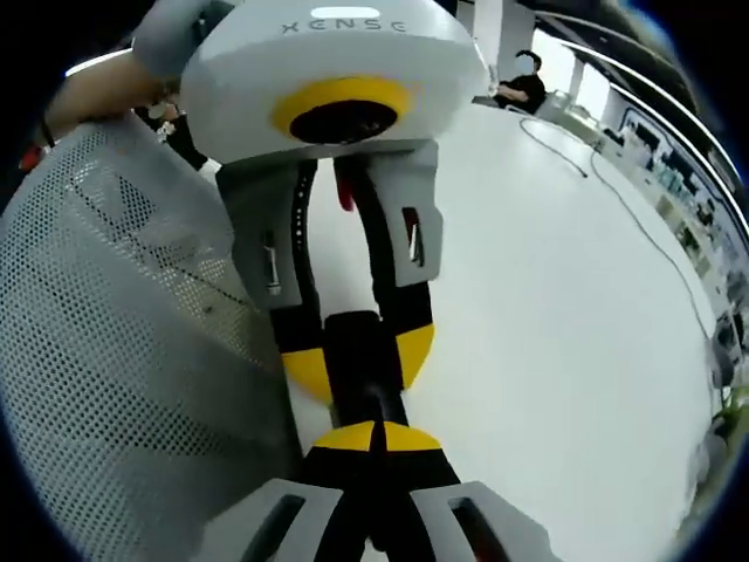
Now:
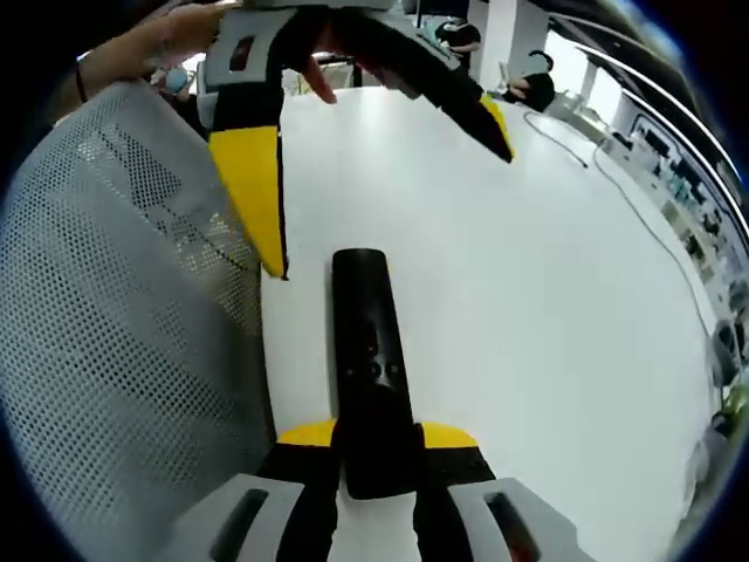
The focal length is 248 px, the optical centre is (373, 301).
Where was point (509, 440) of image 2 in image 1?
[525, 465]
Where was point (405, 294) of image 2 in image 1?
hidden
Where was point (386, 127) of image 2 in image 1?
hidden
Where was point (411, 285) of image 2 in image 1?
hidden
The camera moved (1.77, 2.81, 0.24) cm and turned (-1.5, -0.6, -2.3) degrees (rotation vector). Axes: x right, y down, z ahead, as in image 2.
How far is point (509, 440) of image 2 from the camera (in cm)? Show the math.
Match in image 1: (525, 465)
Lens distortion: too large to triangulate
Depth by eye: about 11.7 cm
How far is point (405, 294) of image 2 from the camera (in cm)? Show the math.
Match in image 1: hidden, so can't triangulate
Depth by eye: about 16.8 cm
